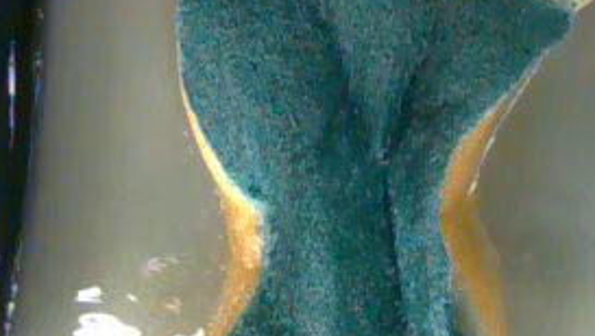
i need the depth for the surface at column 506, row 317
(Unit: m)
approx. 0.161 m
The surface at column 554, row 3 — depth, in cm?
approx. 11.8 cm
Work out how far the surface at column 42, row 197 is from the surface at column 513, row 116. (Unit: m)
approx. 0.112 m
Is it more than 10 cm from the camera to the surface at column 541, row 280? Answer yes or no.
yes
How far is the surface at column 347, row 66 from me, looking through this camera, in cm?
approx. 12.0 cm
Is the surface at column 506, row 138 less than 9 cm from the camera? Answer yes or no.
no
